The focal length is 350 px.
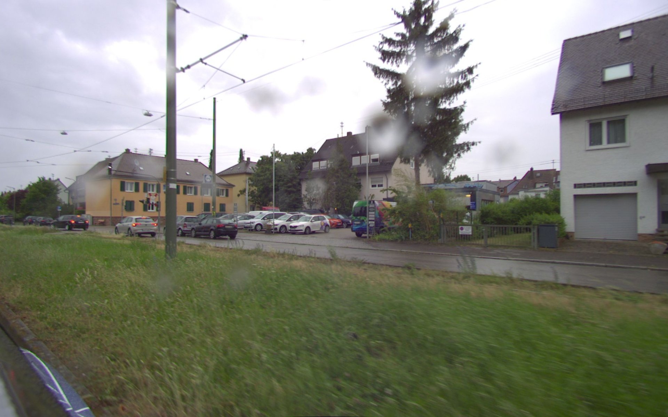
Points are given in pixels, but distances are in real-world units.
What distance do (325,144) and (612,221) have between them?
44.6 metres

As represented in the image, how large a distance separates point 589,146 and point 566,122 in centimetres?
154

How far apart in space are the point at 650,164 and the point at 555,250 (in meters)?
5.16

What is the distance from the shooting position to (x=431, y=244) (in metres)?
17.8

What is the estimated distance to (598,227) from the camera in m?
16.3

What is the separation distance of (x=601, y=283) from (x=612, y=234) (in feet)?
7.52

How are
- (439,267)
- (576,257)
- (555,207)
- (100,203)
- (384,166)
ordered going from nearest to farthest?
(439,267) → (576,257) → (555,207) → (384,166) → (100,203)

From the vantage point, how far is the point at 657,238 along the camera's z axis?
14.8 meters

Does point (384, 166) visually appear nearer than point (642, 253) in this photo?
No

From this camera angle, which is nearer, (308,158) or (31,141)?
(31,141)

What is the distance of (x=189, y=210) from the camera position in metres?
56.9

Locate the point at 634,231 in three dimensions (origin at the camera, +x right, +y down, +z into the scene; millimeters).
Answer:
(13670, 1074, 15539)

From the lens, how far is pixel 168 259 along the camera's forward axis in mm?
8569

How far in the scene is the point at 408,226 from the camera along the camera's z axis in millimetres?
19307

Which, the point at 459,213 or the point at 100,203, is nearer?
the point at 459,213

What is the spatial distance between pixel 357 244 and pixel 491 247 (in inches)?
269

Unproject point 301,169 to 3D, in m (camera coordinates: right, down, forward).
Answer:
(-4.42, -6.07, 56.81)

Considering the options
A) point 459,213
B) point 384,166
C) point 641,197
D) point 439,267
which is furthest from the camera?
point 384,166

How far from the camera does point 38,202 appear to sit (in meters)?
69.5

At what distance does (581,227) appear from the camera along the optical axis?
660 inches

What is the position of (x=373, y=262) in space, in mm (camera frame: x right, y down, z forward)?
(1441, 1743, 11223)

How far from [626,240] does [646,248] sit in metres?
1.59

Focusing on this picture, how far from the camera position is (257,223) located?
30.2 meters
